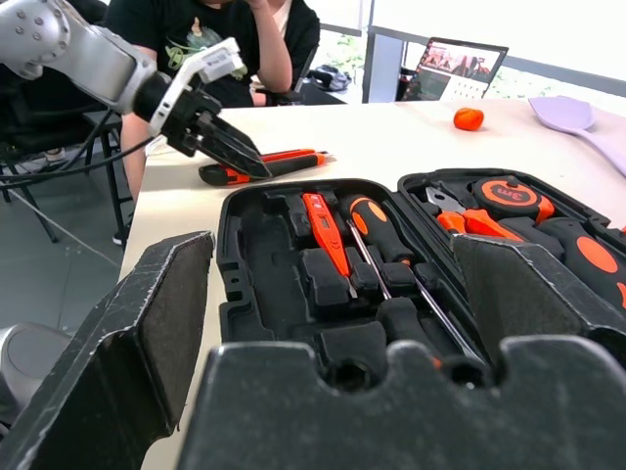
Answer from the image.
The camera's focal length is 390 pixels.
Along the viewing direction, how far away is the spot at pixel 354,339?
199 millimeters
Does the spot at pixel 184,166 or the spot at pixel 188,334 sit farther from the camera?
The spot at pixel 184,166
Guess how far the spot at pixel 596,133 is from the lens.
539 millimeters
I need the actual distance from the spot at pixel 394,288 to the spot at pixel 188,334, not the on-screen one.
179 millimeters
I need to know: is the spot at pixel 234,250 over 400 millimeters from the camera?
No
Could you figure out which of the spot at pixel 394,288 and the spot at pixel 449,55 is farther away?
The spot at pixel 449,55
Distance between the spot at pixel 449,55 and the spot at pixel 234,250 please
842 millimeters
